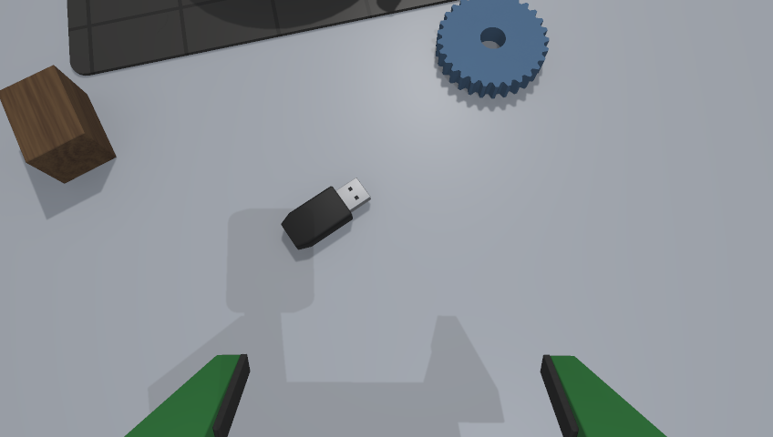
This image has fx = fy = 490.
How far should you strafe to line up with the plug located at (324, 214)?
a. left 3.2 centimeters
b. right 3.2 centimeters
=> a
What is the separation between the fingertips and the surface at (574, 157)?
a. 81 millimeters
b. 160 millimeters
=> b
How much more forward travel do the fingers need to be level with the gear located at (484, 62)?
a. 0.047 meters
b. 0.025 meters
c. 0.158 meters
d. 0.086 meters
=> c
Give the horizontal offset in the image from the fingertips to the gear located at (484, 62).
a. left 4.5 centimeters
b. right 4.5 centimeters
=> b
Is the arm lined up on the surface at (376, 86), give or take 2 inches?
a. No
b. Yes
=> b
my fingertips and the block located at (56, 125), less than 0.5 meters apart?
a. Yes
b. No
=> a
